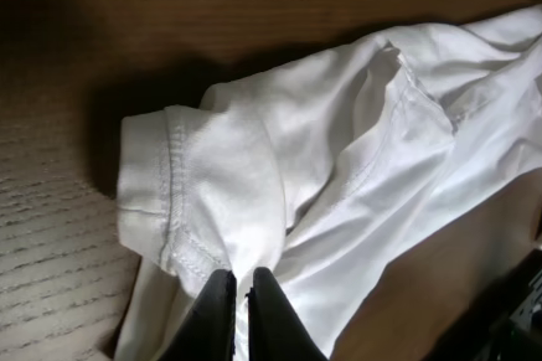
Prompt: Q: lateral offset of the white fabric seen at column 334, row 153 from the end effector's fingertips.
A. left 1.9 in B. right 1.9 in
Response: B

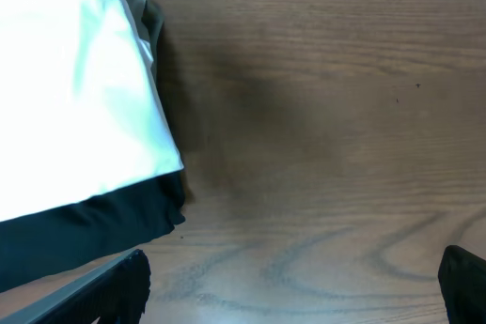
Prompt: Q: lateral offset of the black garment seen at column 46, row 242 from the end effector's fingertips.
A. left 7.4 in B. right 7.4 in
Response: A

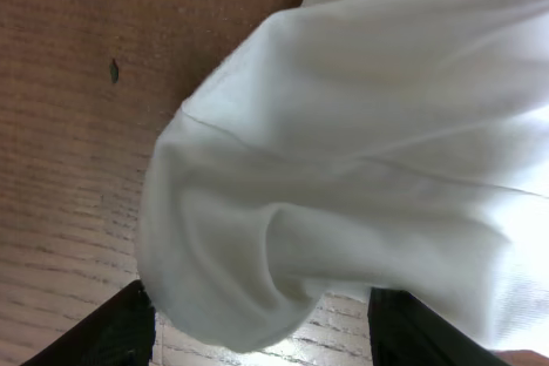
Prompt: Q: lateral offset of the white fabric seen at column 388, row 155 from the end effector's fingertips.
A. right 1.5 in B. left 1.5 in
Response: A

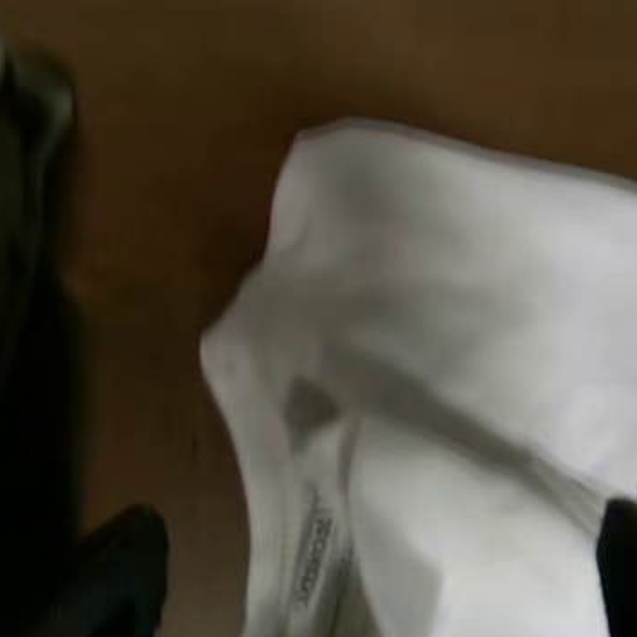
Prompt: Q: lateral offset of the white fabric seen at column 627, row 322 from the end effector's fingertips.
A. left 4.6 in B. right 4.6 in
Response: B

